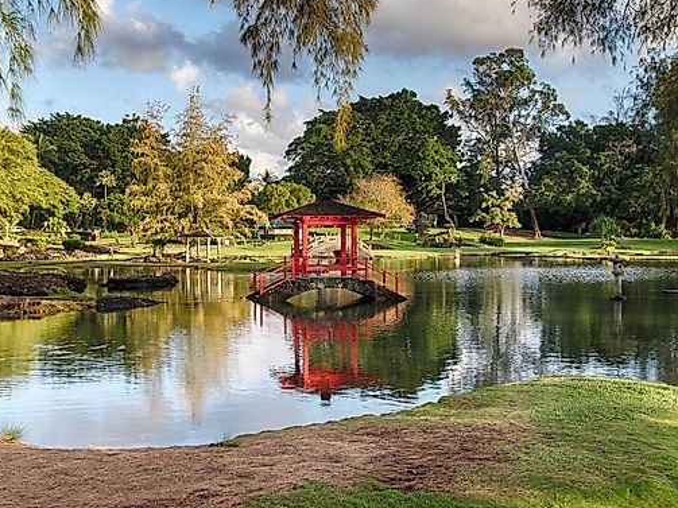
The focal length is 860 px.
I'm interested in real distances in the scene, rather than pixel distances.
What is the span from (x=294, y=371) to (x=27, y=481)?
8891 millimetres

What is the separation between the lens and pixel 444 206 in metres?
64.3

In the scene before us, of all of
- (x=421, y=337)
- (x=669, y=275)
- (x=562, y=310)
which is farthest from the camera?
(x=669, y=275)

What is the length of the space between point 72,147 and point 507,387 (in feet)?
190

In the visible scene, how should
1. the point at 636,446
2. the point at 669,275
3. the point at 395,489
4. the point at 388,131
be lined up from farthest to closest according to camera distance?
the point at 388,131 > the point at 669,275 > the point at 636,446 > the point at 395,489

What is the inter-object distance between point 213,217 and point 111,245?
12274 mm

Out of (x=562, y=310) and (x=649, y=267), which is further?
(x=649, y=267)

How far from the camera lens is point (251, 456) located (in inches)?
308

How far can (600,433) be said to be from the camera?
9002 mm

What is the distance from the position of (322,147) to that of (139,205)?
25.9 metres

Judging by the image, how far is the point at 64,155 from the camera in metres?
64.7

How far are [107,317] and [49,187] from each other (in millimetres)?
29536

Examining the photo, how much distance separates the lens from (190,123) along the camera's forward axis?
42.6m

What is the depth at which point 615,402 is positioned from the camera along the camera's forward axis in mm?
10733

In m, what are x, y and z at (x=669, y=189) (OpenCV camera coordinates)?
(2.88, -0.57, 7.88)

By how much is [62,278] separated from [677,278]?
2329 centimetres

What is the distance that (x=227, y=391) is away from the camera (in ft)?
44.0

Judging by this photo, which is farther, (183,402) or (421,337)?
(421,337)

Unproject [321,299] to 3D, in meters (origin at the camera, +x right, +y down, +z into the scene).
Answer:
(-0.61, 1.55, 29.00)

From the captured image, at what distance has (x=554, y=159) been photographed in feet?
209

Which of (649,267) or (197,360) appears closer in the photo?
(197,360)

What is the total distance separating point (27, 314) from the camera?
2256 centimetres

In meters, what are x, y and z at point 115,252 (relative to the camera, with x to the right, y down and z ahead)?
(-13.40, -0.08, 50.23)
